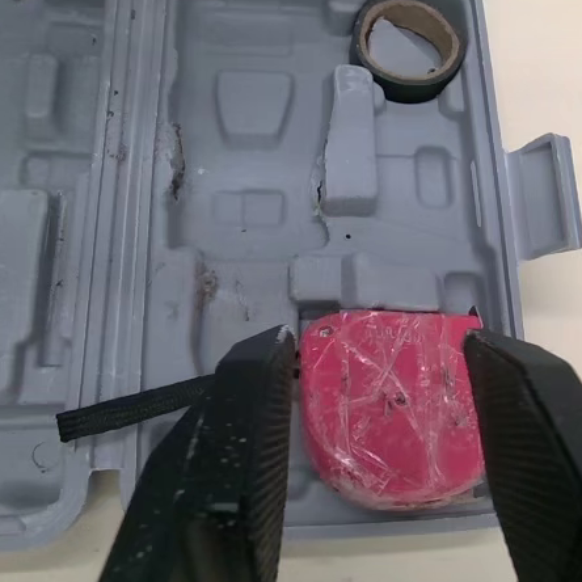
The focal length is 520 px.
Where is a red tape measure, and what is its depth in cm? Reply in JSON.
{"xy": [387, 405], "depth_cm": 14.7}
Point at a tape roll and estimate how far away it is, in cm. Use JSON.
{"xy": [407, 39], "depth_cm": 20.0}
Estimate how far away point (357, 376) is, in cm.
14.8
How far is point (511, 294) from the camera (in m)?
0.168
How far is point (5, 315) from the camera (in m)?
0.150
